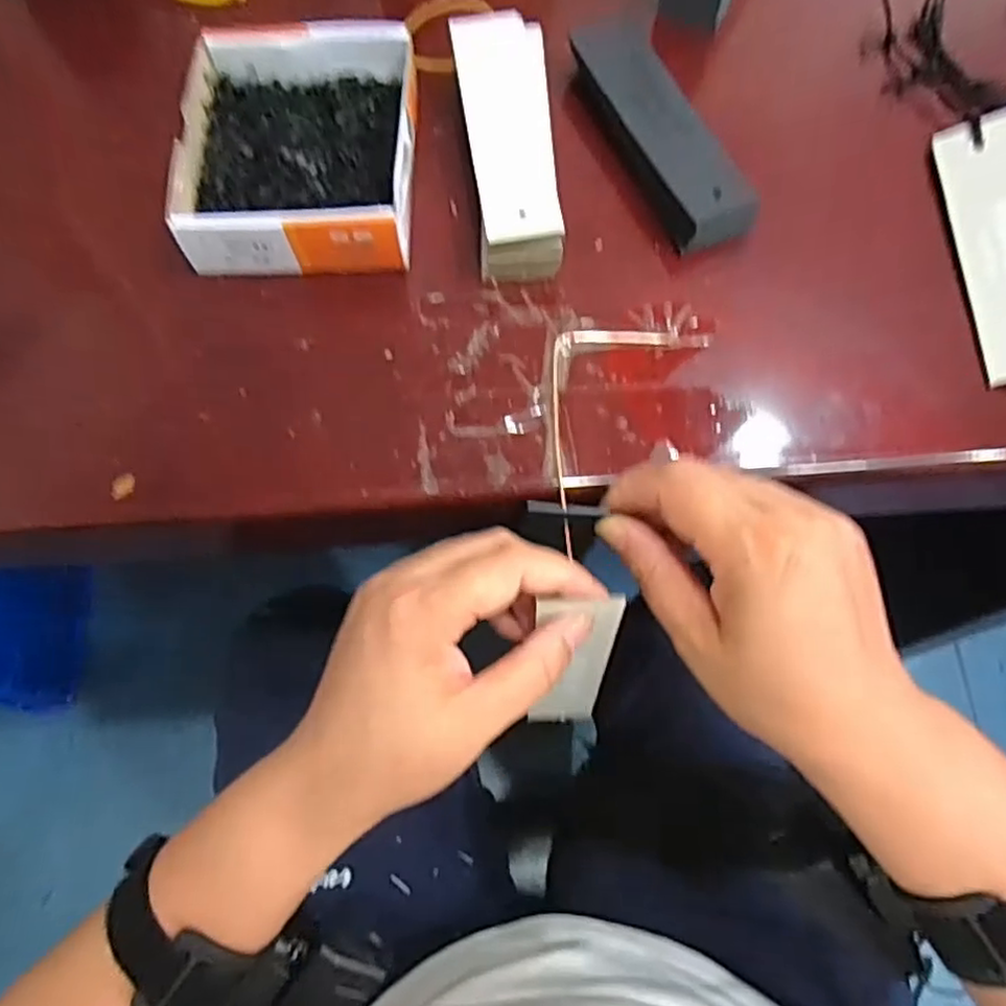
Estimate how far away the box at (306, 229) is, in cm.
32.3
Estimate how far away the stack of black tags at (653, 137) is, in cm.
32.7
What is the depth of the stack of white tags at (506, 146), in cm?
32.4
